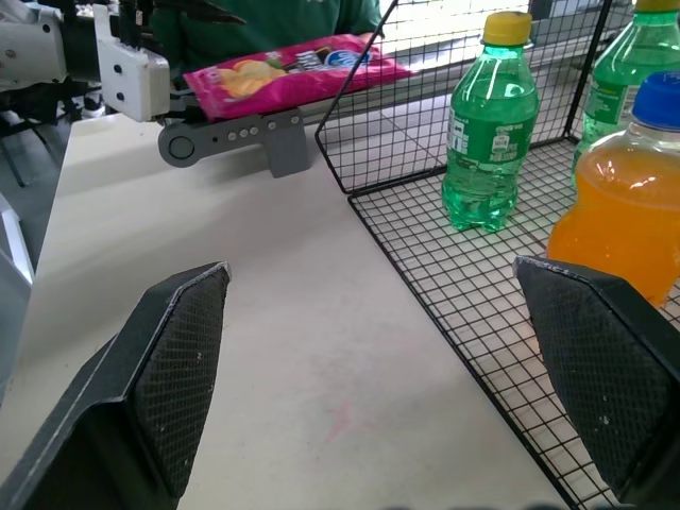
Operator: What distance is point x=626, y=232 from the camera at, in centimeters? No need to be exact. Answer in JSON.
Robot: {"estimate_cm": 19}
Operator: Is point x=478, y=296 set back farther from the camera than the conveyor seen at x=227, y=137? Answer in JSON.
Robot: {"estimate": false}
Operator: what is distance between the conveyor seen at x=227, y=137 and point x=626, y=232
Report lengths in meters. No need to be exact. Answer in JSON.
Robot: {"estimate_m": 0.33}
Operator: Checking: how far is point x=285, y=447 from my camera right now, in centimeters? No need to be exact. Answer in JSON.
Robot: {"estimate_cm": 22}
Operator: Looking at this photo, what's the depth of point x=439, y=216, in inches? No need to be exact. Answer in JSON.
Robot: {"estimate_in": 15}
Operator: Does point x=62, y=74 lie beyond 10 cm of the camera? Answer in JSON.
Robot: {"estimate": true}
